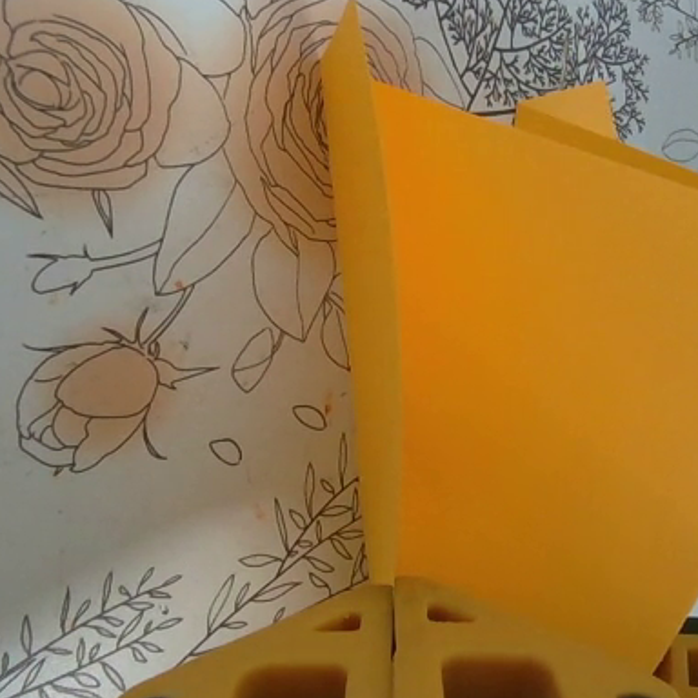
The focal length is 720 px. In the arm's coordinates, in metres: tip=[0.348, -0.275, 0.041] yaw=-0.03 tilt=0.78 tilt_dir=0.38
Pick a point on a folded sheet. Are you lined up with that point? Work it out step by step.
Folded sheet: pixel (588, 388)
Going straight down, the gripper lands at: (268, 546)
Offset right in the image ~ 0.028 m
Offset up in the image ~ 0.028 m
Image right, in the arm's axes = (cos(yaw), sin(yaw)) = (cos(-0.03), sin(-0.03)) = (1.000, -0.030)
Image up, in the arm's axes = (-sin(yaw), cos(yaw)) = (0.030, 1.000)
Move = offset right * image right + offset up * image up = 0.028 * (1.000, -0.030) + 0.028 * (0.030, 1.000) = (0.029, 0.027) m
New position = tip + move = (0.348, -0.275) + (0.029, 0.027) = (0.377, -0.248) m
Distance to move = sqrt(0.029**2 + 0.027**2) = 0.040 m
Lined up (within 0.02 m)? 0.040 >= 0.02, so no
